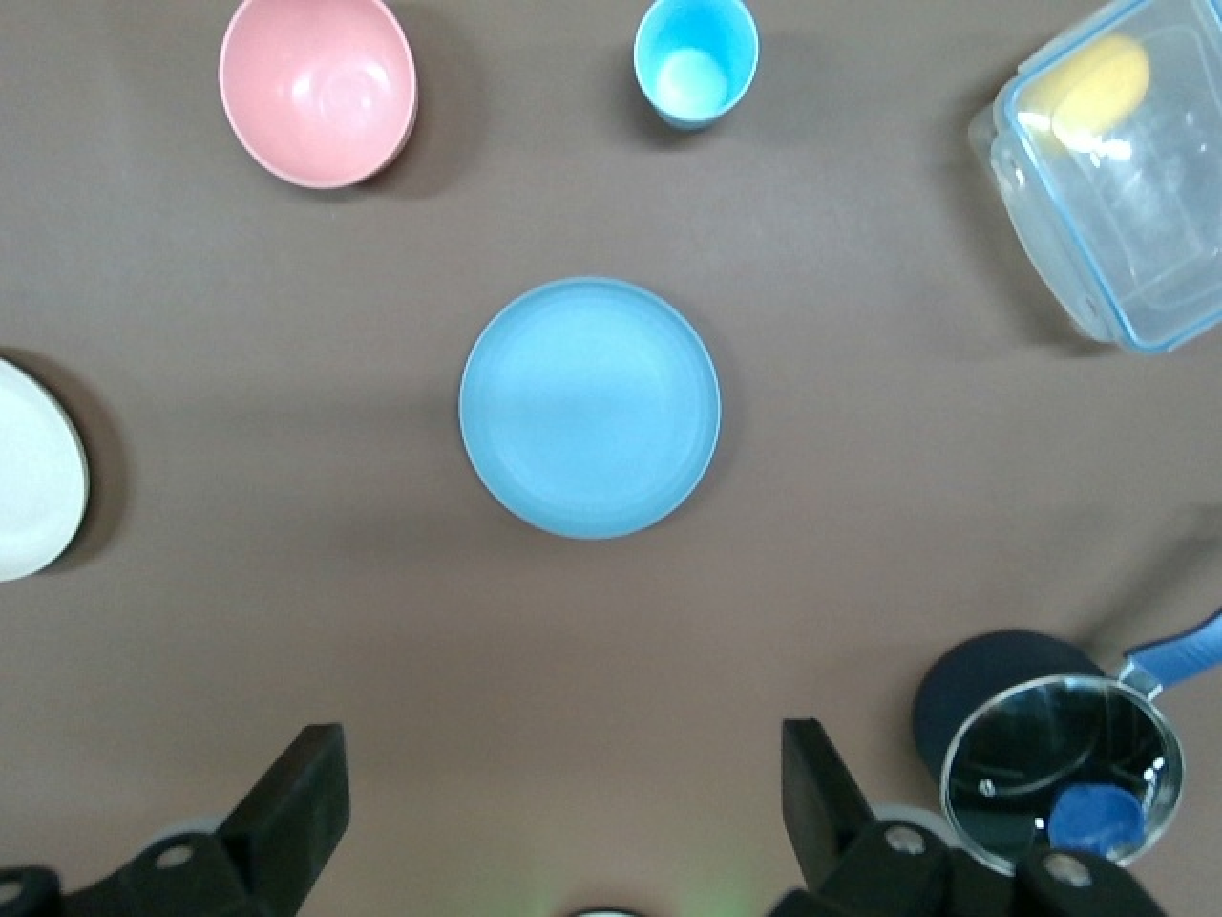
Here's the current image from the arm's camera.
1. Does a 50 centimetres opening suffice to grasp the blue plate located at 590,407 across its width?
yes
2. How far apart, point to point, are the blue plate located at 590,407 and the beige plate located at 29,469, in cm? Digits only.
46.8
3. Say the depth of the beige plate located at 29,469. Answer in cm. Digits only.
60.4
